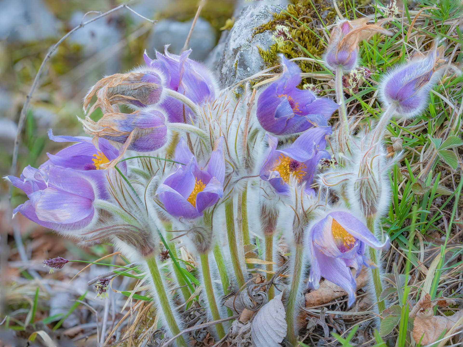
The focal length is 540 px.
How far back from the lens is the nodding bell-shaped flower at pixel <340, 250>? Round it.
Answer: 12 in.
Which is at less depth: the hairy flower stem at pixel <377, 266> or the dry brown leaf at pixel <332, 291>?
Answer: The hairy flower stem.
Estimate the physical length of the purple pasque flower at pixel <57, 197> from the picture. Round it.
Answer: 2 in.
